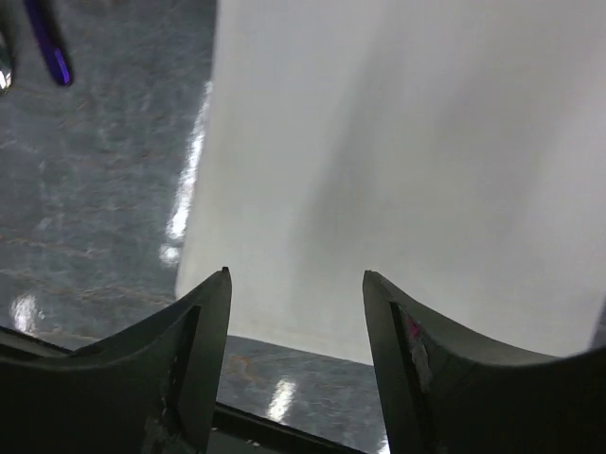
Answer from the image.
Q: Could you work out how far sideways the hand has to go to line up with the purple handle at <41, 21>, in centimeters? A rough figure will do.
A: 14 cm to the left
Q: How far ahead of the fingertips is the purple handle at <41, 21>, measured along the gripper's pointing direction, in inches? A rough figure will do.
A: 5 in
